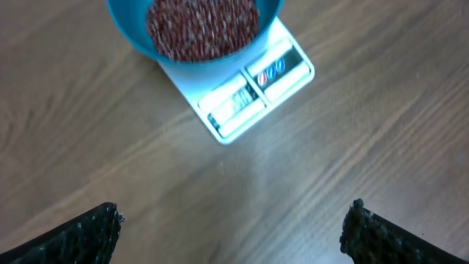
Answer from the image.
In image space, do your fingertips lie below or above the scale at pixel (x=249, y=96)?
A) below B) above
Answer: A
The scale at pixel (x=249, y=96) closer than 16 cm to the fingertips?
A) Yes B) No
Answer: B
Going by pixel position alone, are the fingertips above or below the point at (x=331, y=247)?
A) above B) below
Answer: A
